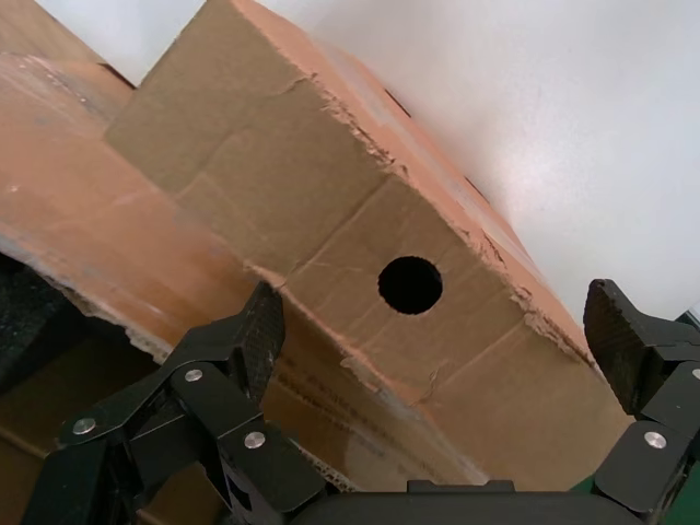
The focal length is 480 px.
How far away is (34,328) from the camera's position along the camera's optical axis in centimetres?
39.5

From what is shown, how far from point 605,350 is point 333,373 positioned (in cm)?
17.0

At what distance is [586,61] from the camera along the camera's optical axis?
1.083 feet

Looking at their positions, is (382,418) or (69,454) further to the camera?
(382,418)

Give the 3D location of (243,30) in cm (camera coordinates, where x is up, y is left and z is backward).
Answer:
(5.8, 2.6, -12.2)

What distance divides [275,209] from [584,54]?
11.88 inches

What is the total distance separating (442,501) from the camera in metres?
0.072

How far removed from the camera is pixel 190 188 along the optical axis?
0.138 m

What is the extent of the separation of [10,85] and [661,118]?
431 millimetres

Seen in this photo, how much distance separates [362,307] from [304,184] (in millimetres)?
40

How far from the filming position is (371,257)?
0.451 feet

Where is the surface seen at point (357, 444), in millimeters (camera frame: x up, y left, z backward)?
(-102, -5, -266)

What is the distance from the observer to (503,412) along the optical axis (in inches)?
5.89

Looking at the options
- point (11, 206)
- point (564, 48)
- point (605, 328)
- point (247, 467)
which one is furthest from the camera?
point (564, 48)

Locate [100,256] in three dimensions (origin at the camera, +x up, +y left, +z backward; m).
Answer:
(0.003, 0.116, -0.233)

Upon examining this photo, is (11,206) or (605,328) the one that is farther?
(11,206)

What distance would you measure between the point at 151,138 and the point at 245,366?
67mm

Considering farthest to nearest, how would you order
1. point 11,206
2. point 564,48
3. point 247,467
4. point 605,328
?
point 564,48
point 11,206
point 605,328
point 247,467

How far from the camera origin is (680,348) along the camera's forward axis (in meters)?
0.109

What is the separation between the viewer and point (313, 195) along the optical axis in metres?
0.134

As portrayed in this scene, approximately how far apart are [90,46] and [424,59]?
9.80 inches

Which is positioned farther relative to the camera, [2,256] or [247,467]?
[2,256]

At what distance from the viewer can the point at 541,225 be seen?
37.9cm
